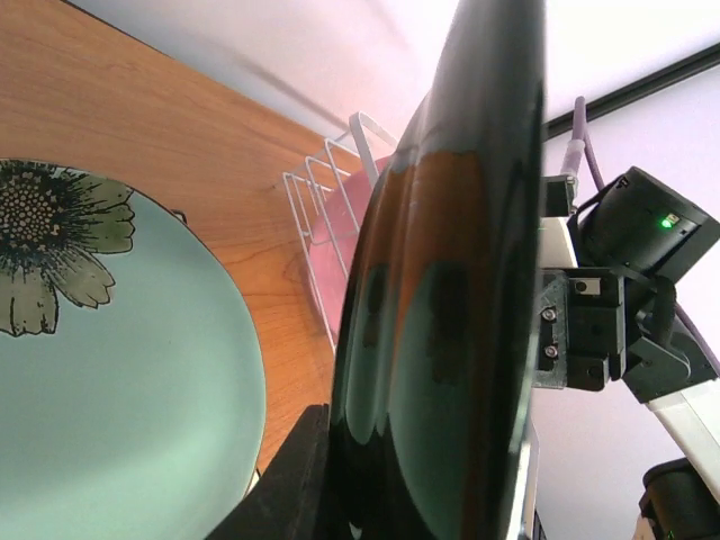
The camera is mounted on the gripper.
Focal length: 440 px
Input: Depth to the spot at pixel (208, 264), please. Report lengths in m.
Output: About 0.265 metres.
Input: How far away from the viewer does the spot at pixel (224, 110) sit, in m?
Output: Somewhere near 0.414 metres.
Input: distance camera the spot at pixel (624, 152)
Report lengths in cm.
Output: Estimated at 86.3 centimetres.
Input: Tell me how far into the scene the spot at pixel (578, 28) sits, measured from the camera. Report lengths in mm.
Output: 576 millimetres from the camera.
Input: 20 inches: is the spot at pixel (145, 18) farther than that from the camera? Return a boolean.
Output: False
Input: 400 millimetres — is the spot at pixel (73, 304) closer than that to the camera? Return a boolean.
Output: True
